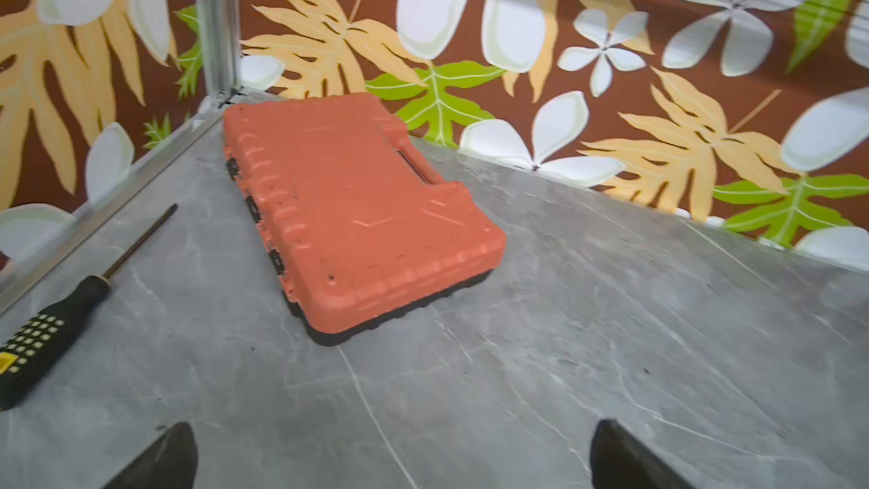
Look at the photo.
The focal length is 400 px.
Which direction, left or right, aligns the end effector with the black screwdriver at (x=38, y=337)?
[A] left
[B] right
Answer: A
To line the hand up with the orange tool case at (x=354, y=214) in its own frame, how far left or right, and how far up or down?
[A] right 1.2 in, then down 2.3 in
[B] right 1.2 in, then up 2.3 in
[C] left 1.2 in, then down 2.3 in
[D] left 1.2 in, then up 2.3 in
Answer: C
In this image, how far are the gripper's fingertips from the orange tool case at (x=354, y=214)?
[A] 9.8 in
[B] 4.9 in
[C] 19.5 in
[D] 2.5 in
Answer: A
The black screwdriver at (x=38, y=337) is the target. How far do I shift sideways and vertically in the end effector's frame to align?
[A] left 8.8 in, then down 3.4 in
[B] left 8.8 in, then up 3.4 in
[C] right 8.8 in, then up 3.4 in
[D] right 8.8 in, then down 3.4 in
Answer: A
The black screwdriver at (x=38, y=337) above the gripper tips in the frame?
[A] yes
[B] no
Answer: A
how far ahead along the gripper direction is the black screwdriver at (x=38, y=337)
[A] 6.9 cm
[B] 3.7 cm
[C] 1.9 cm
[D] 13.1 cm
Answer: D
